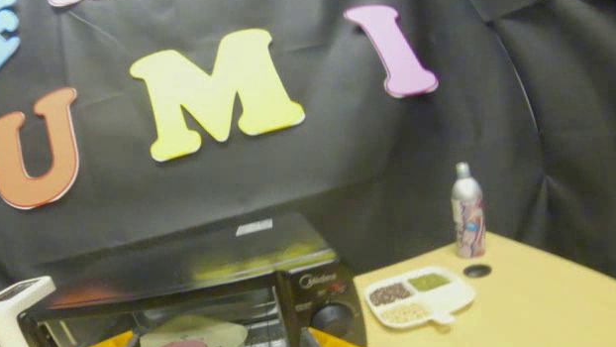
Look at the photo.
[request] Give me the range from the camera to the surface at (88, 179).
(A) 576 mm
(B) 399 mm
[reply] A
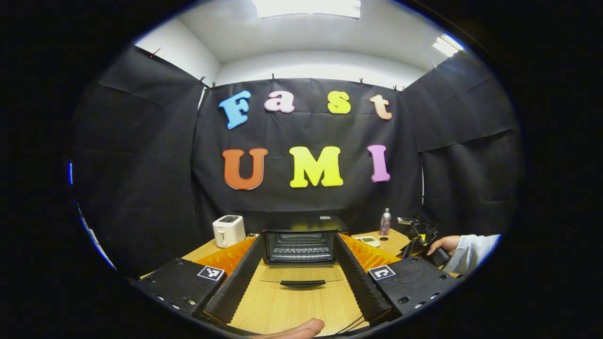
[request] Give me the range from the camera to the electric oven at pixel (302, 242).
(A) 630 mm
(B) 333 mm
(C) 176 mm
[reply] A
